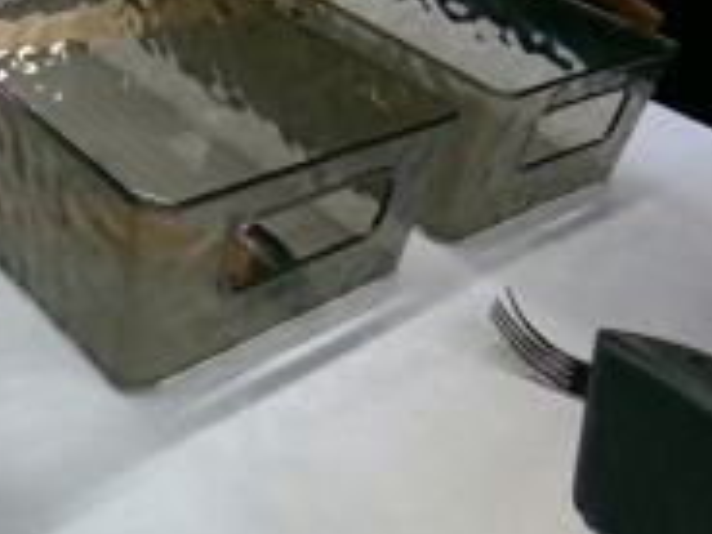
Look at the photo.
1. please estimate depth for pixel (x=412, y=59)
[inches] Roughly is fine.
15
2. Compute the depth difference, pixel (x=32, y=71) minus pixel (x=385, y=474). [inches] Roughly is fine.
7
3. Depth-wise, which is further back, pixel (x=48, y=369) or pixel (x=118, y=71)?
pixel (x=118, y=71)
4. How far is pixel (x=385, y=474) located from pixel (x=118, y=71)? [inches] Roughly is fine.
12
5. Measure pixel (x=412, y=59) to pixel (x=48, y=137), straight line. [inches] Roughly is fine.
7
6. Between pixel (x=48, y=369) and pixel (x=32, y=71), how far is it? [inches] Roughly is fine.
9
7. Give the depth of pixel (x=48, y=137) relative to the camera. [inches] Roughly is fine.
10
